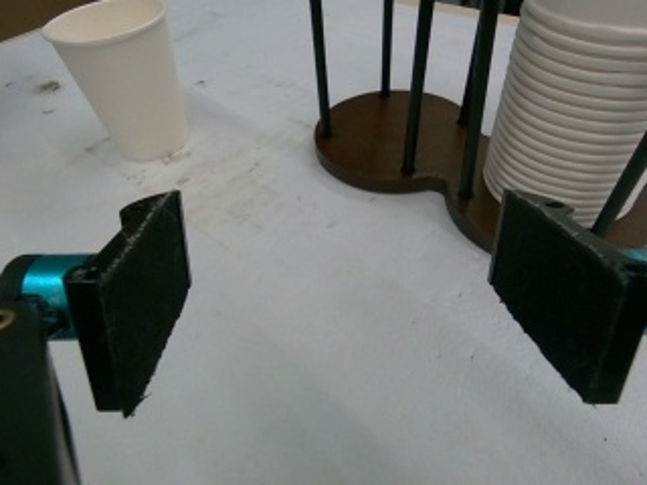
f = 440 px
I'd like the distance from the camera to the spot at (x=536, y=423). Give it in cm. 17.0
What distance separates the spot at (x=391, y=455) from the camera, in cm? 16.5
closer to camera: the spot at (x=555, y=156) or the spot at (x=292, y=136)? spot at (x=555, y=156)
